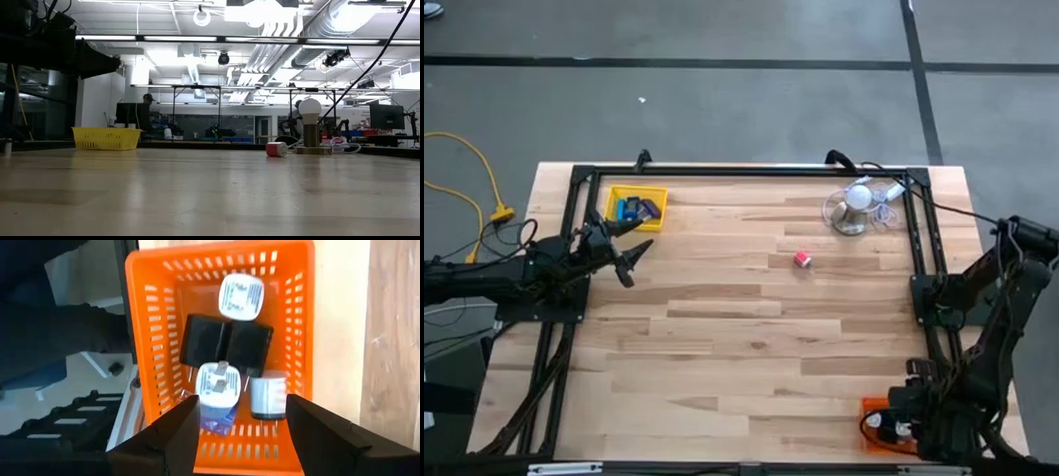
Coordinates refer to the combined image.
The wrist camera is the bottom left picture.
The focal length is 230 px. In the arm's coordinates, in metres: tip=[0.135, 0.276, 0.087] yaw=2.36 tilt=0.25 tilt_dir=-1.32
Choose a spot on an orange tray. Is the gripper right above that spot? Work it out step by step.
Orange tray: at (300, 320)
Going straight down, the gripper lands at: (260, 370)
Error right in the picture ≈ 0.025 m
Error up in the picture ≈ 0.037 m
Picture right, in the arm's axes = (cos(yaw), sin(yaw)) = (cos(2.36), sin(2.36)) = (-0.710, 0.704)
Picture up, in the arm's axes = (-sin(yaw), cos(yaw)) = (-0.704, -0.710)
Move = error right × picture right + error up × picture up = 0.025 × (-0.710, 0.704) + 0.037 × (-0.704, -0.710) = (-0.044, -0.009) m
Target = tip + move = (0.135, 0.276) + (-0.044, -0.009) = (0.091, 0.267) m
Distance to move = √((-0.044)² + (-0.009)²) = 0.045 m
Lined up (within 0.02 m)? 0.045 ≥ 0.02, so no
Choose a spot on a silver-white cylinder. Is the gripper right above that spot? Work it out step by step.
Silver-white cylinder: at (268, 395)
Going straight down, the gripper lands at: (260, 370)
Error right in the picture ≈ 0.007 m
Error up in the picture ≈ -0.020 m
Picture right, in the arm's axes = (cos(yaw), sin(yaw)) = (cos(2.36), sin(2.36)) = (-0.710, 0.704)
Picture up, in the arm's axes = (-sin(yaw), cos(yaw)) = (-0.704, -0.710)
Move = error right × picture right + error up × picture up = 0.007 × (-0.710, 0.704) + (-0.020) × (-0.704, -0.710) = (0.009, 0.019) m
Target = tip + move = (0.135, 0.276) + (0.009, 0.019) = (0.144, 0.295) m
Distance to move = √(0.009² + 0.019²) = 0.021 m
Lined up (within 0.02 m)? 0.021 ≥ 0.02, so no
